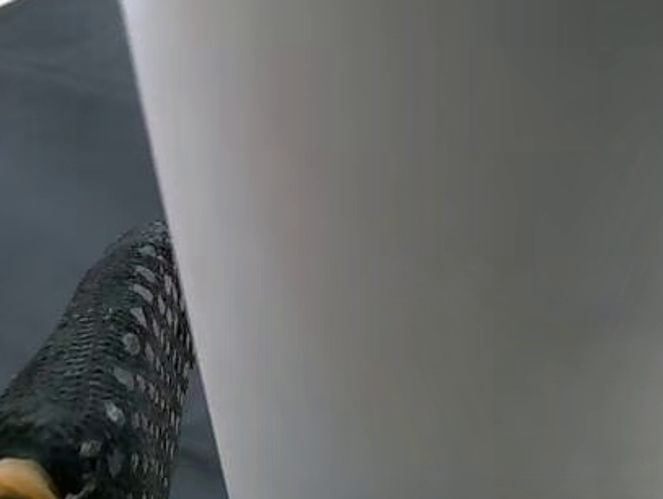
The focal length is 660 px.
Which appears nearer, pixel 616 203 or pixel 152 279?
pixel 616 203

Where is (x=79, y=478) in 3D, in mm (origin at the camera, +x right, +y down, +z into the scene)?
(-22, 20, 56)

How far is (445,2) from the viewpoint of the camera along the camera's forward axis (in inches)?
1.55

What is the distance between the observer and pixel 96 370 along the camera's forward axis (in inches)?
2.36

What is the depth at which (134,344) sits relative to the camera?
0.208 feet

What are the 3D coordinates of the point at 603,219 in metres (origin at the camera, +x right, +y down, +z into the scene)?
(0.019, -0.002, 0.047)

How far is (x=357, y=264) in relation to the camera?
0.050m

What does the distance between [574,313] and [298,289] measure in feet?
0.070

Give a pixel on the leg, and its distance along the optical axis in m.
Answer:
(447,212), 0.047 m

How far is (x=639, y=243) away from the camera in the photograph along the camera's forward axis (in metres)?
0.049

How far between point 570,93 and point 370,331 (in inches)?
0.91

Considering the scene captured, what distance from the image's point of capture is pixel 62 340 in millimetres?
63

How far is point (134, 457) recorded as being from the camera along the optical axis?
0.196 feet

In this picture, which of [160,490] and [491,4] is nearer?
[491,4]

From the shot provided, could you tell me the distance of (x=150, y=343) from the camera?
65 millimetres
